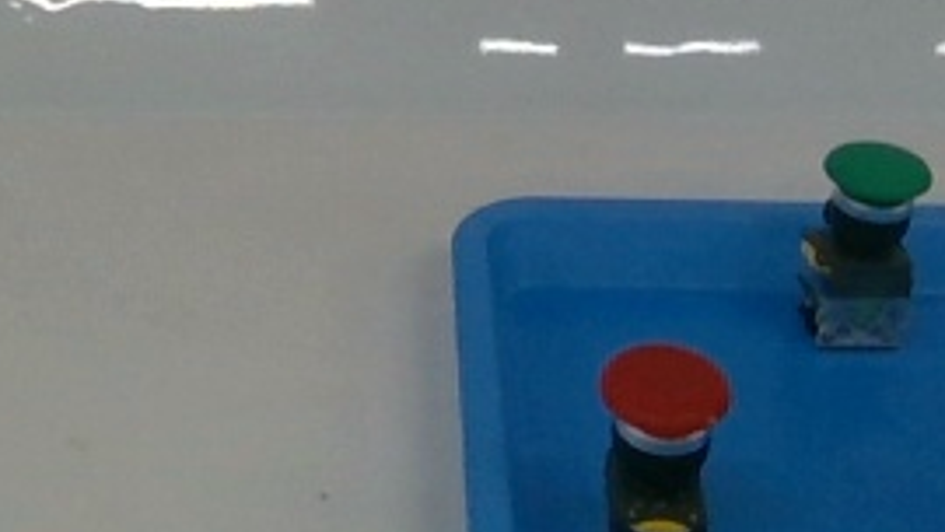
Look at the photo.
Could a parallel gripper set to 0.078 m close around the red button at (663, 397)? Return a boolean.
True

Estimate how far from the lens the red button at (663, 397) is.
0.411 m.

